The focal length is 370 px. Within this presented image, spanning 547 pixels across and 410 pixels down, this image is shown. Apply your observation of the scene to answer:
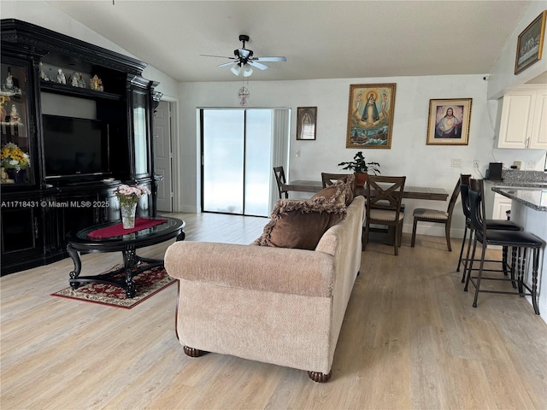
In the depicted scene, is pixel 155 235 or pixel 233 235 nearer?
pixel 155 235

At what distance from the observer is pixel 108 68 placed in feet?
15.6

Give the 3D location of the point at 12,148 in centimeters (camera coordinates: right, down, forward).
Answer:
(-254, -55, 362)

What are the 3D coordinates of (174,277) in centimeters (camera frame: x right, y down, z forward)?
(-56, 41, 210)

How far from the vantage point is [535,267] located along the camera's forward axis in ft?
9.75

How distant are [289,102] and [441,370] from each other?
493 centimetres

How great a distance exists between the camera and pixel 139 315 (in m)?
2.79

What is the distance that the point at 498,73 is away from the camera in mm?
4758

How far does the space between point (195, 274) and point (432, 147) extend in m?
4.72

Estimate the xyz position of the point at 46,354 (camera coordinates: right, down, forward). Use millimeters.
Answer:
(-1372, 902, 2256)

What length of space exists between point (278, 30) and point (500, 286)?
3.66m

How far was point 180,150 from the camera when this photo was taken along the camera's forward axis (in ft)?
22.9

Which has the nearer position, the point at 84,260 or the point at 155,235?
the point at 155,235

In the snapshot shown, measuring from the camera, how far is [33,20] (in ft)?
13.1

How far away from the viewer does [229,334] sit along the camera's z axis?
6.81 ft

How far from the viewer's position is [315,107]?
608cm

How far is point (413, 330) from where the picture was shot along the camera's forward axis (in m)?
2.63

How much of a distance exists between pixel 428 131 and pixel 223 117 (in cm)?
350

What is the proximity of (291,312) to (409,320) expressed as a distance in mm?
1292

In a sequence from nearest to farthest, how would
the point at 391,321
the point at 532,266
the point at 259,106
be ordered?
the point at 391,321 < the point at 532,266 < the point at 259,106

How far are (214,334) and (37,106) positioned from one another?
3.14 metres

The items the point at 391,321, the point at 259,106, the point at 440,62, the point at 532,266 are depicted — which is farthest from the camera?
the point at 259,106

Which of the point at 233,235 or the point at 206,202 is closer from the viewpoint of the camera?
the point at 233,235
